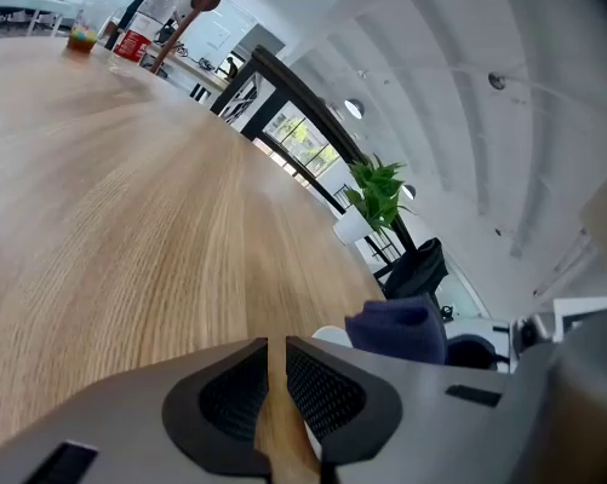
Depth reading at the plate at [333, 335]? Give it in mm.
~184 mm

Check the photo: how much farther is the spot at [311, 306] than the spot at [313, 412]? Give it in mm.
~137 mm

What's the camera's distance to the spot at [187, 196]? Give it in mm.
~151 mm

What's the distance to the spot at [298, 373] from the camera position? Give it in mm.
~85 mm

Which sits closer to the camera, the spot at [262, 110] or the spot at [222, 122], in this frame?
The spot at [222, 122]

Camera-to-spot at [262, 260] range? Give it in mm.
~186 mm

